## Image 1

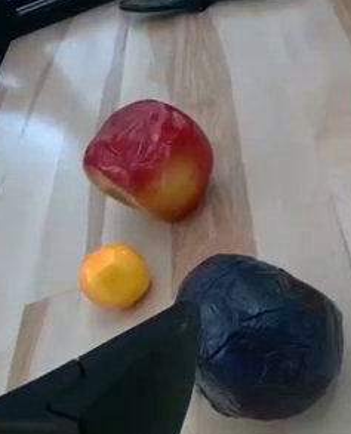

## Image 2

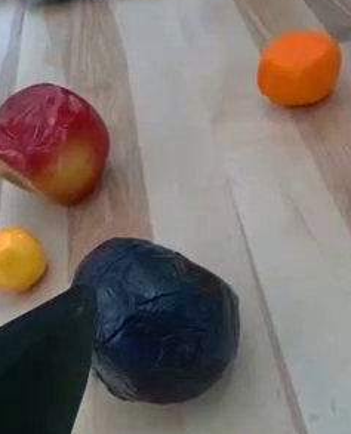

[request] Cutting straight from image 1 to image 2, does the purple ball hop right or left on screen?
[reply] left
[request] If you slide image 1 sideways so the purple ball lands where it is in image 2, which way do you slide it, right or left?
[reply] left
